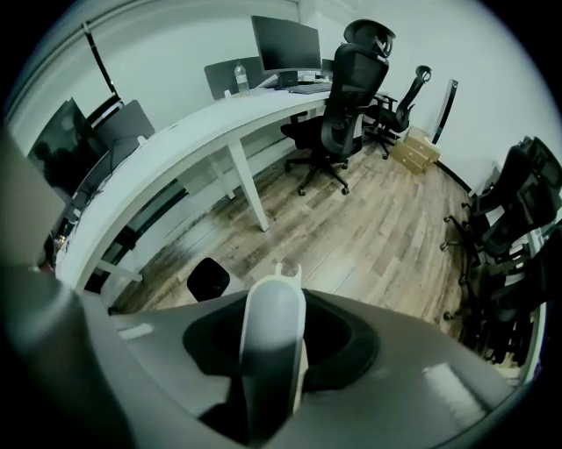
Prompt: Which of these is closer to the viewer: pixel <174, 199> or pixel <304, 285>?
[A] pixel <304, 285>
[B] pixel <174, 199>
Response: A

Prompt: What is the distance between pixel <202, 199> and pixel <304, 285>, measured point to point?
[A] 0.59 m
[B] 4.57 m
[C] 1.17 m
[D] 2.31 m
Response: C

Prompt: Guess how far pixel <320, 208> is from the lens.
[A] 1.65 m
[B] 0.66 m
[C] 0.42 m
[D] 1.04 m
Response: D

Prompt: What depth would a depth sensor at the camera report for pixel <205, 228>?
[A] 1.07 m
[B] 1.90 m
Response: A

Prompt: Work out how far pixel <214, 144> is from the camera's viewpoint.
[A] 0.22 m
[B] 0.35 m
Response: B

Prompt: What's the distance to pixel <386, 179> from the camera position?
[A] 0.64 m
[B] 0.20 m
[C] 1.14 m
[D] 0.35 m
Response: C

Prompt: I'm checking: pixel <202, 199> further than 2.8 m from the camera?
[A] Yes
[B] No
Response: B

